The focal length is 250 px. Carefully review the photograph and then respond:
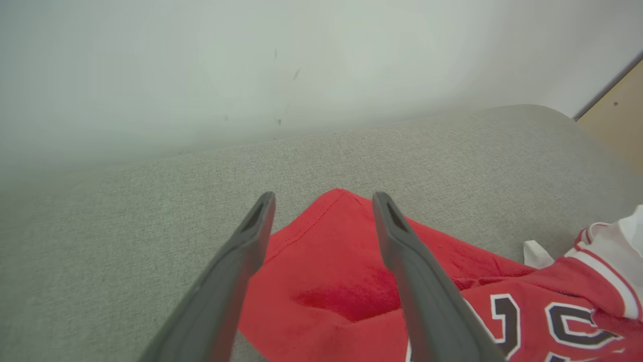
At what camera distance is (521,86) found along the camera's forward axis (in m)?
0.621

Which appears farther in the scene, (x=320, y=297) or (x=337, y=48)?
(x=337, y=48)

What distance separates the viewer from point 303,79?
38.9 cm

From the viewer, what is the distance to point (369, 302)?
17.7cm

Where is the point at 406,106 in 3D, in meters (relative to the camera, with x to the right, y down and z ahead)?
(0.189, -0.143, 0.526)

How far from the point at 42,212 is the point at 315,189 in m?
0.240

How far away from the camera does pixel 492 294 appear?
6.09 inches

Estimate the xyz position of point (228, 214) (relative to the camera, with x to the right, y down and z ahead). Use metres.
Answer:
(-0.078, 0.036, 0.213)

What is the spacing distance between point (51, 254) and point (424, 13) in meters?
0.521

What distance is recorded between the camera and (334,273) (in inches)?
7.33

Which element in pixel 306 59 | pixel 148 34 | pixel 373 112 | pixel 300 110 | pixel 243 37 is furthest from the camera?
pixel 373 112

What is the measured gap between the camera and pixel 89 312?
154mm

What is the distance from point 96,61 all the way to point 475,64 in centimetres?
63.5

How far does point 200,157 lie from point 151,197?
6.3 cm

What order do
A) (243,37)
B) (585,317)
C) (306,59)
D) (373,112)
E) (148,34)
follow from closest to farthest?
(585,317) < (148,34) < (243,37) < (306,59) < (373,112)

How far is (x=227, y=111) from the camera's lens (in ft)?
1.265

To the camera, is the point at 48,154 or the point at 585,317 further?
the point at 48,154

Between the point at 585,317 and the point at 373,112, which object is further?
the point at 373,112

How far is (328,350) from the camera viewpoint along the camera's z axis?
127 millimetres

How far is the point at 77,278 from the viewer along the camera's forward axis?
0.547ft

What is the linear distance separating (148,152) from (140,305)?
0.984 feet

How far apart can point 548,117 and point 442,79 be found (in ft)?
0.641

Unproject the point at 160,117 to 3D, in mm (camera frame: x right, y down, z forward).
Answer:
(-229, -81, 353)
